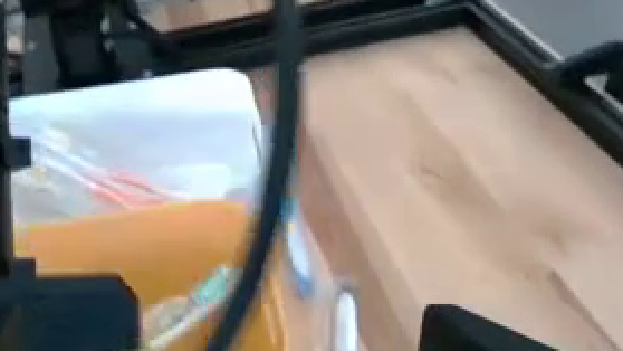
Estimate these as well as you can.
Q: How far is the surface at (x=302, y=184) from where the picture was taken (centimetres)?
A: 56.1
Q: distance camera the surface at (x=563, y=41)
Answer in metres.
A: 2.498
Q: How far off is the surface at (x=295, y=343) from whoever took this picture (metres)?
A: 0.442
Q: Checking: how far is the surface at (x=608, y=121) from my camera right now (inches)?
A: 23.5
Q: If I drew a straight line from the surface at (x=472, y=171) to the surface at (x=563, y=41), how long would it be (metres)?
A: 2.074
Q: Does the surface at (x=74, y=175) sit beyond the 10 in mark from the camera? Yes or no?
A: Yes.
